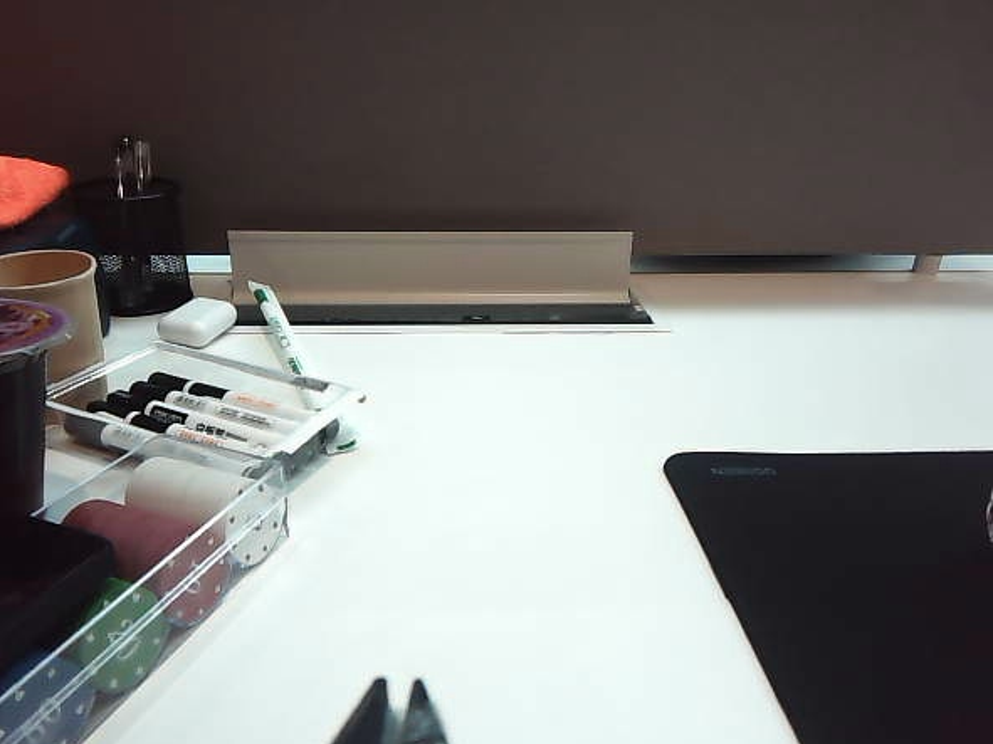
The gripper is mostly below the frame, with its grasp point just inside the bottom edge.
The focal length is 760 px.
Lining my fingers up with the cup at (69,284) takes a sideways move of 22.5 cm to the left.
Depth-wise, along the approach, the cup at (69,284) lies in front of the fingers by 35.4 cm.
